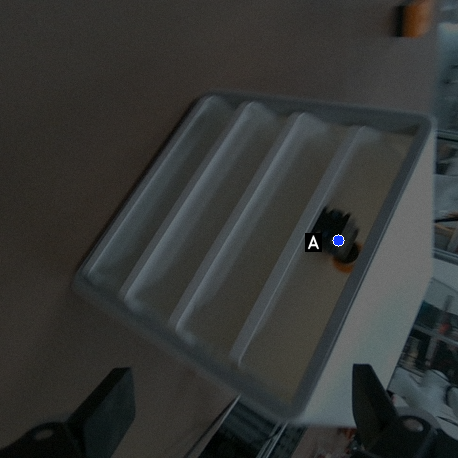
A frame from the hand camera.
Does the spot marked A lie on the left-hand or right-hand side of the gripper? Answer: Should be right.
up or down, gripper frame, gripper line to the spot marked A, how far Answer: Nudge it 0.040 metres up.
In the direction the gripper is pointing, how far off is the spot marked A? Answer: 0.180 metres forward.
